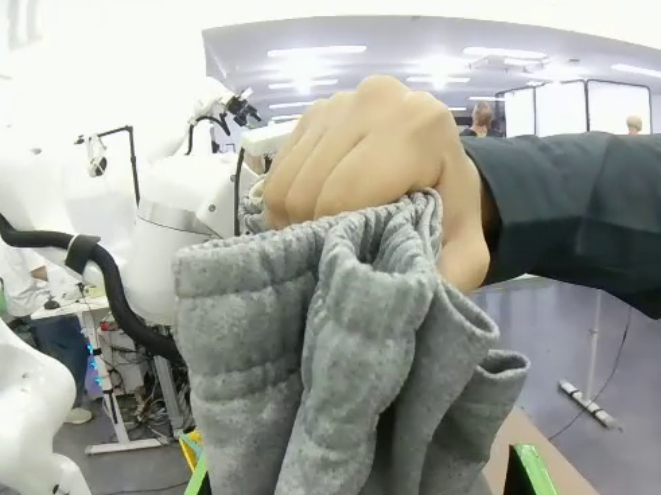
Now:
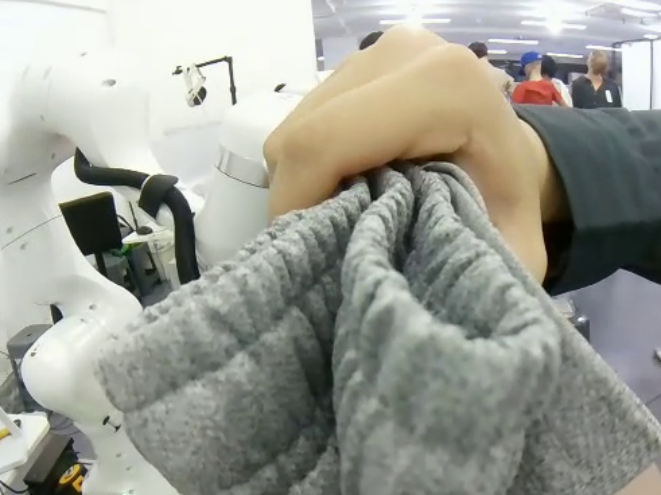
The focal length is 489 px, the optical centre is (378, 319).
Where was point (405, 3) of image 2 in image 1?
[293, 66]
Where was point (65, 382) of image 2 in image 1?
[12, 450]
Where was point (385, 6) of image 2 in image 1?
[274, 70]
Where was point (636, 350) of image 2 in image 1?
[541, 386]
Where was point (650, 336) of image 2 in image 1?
[553, 371]
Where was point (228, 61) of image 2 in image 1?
[128, 130]
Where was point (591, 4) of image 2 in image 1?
[475, 57]
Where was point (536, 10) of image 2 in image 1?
[421, 66]
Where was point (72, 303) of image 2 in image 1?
[5, 375]
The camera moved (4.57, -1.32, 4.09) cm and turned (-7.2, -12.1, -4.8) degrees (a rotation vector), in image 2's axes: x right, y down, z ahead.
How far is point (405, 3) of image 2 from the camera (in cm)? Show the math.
Match in image 1: (293, 66)
Lens distortion: too large to triangulate
Depth ≈ 499.2 cm
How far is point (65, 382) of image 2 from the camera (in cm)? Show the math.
Match in image 1: (12, 450)
Lens distortion: too large to triangulate
Depth ≈ 54.2 cm
